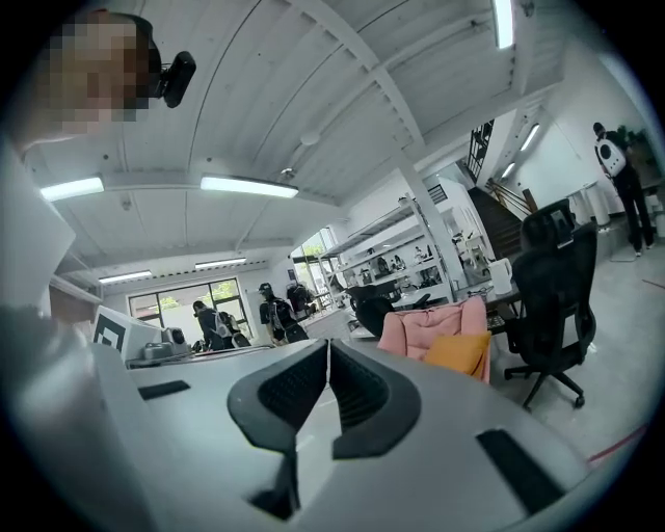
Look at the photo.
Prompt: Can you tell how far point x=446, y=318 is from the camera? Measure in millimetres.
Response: 752 mm

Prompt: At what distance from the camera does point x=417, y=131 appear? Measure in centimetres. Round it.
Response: 164 cm

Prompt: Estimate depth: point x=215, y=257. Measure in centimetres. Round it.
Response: 352 cm

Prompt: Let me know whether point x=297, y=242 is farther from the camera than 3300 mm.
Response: yes

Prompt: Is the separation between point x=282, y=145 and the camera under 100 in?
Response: yes

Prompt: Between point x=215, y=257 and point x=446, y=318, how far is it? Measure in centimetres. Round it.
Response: 464 cm

